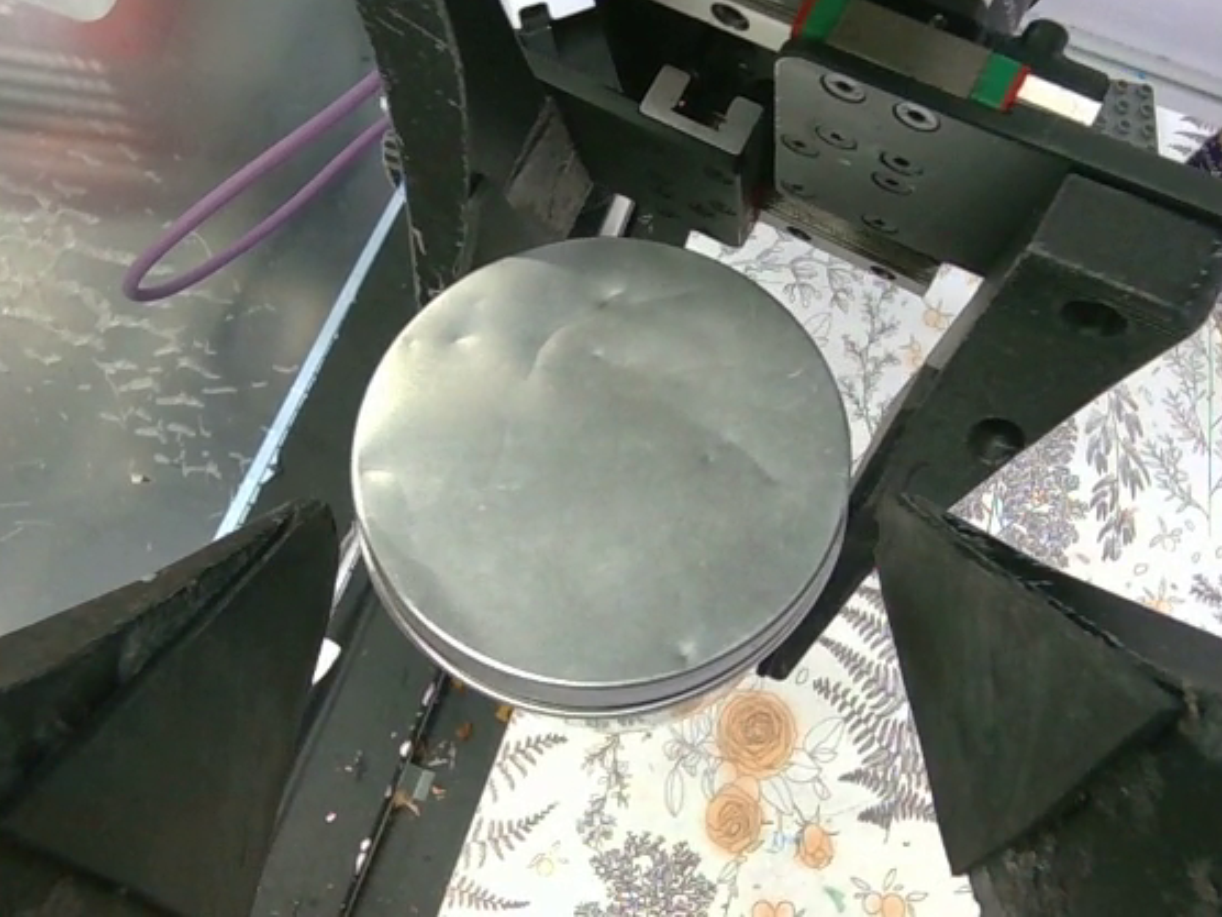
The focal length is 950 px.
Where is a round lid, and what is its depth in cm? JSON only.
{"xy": [603, 443], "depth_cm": 15.6}
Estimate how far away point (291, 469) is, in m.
0.482
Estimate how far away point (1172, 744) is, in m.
0.070
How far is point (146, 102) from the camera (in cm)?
55.8
